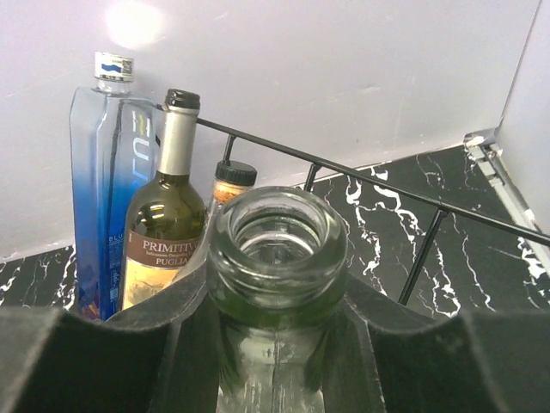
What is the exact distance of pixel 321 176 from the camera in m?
0.483

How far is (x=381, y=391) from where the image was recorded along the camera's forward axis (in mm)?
58

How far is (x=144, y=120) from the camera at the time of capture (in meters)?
0.331

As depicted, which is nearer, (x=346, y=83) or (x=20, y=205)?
(x=346, y=83)

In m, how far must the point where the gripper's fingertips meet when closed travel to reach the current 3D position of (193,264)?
0.136

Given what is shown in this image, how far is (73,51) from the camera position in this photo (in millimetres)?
327

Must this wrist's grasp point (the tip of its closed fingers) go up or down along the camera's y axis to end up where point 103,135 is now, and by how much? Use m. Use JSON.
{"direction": "up", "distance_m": 0.086}

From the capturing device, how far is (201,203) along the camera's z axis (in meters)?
0.312

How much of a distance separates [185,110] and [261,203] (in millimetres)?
204

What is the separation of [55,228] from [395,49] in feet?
1.782

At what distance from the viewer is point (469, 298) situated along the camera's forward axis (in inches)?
13.40

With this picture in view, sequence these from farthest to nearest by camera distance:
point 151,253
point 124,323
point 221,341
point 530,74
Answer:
point 530,74
point 151,253
point 221,341
point 124,323

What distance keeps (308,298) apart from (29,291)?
588 millimetres

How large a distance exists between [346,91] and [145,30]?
0.222m

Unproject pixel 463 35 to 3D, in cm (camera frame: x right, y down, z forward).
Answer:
(19.5, -18.1, 34.6)

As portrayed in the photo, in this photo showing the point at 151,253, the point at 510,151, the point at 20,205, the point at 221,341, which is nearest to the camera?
the point at 221,341

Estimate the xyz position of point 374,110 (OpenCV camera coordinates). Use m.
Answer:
(0.122, -0.123, 0.416)

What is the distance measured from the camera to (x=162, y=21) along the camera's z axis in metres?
0.313

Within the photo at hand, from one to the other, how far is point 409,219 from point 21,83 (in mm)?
455

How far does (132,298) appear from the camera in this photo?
30.6 centimetres

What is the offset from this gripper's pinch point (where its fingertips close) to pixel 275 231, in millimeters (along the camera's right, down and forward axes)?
(1, -13, -45)

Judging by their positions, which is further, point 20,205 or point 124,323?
point 20,205

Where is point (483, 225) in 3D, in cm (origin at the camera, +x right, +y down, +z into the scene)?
(23.5, 1.8, 37.8)

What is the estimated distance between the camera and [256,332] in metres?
0.087

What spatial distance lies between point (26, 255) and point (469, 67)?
706 mm

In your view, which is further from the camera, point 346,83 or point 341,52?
point 346,83

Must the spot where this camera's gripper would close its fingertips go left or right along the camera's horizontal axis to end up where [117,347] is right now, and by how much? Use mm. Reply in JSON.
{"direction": "left", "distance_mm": 20}
